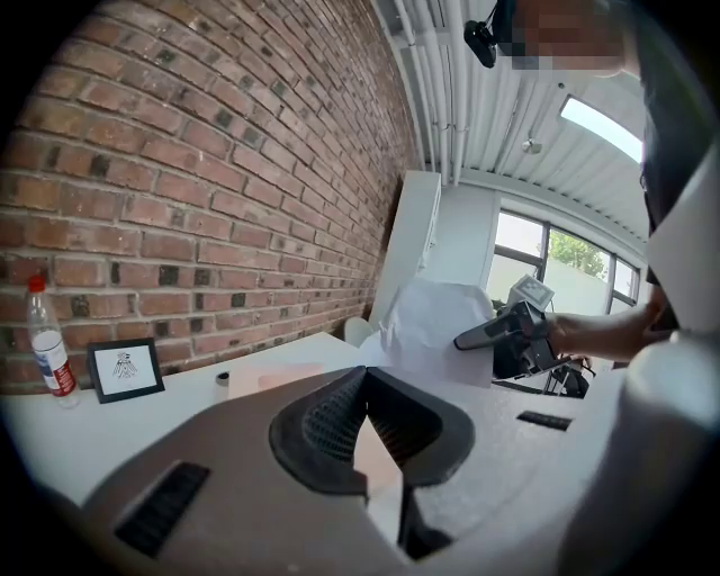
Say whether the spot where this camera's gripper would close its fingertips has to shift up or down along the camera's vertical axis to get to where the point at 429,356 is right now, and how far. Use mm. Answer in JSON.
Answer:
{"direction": "down", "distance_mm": 55}

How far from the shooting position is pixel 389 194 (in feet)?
3.750

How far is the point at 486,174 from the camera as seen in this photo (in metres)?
1.874

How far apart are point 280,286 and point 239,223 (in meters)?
0.240

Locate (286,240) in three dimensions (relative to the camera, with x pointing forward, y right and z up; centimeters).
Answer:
(49.8, -24.0, 14.2)

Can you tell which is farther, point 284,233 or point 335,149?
point 335,149

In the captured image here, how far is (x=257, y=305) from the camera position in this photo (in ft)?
1.511

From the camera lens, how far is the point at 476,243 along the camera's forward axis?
2.032 metres

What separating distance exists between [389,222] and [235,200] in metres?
1.156

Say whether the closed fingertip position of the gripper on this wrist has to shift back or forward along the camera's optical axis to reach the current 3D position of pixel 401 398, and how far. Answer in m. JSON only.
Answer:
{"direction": "back", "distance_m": 0.038}

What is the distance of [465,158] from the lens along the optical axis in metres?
1.819

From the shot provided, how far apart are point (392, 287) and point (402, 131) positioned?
1222mm

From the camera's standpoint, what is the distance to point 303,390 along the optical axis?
7.2cm

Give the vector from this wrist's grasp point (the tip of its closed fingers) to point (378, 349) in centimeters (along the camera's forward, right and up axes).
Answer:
(13.4, 1.6, -4.3)

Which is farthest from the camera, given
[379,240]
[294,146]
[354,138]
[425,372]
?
[379,240]

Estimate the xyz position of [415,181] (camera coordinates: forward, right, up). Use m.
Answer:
(1.139, 0.401, 0.786)

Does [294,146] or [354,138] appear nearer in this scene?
[294,146]

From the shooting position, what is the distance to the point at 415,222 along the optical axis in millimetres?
1141

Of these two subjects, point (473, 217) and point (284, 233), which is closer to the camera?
point (284, 233)

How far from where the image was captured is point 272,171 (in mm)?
376

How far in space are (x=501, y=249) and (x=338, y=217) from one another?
2693mm

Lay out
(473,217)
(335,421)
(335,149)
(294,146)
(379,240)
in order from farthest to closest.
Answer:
(473,217), (379,240), (335,149), (294,146), (335,421)

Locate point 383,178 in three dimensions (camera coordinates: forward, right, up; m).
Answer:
(0.979, 0.131, 0.687)

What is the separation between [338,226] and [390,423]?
0.737 meters

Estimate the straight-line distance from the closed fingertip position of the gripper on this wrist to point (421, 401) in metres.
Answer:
0.050

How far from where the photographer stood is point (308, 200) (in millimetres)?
528

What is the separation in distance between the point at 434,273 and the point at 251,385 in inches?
90.43
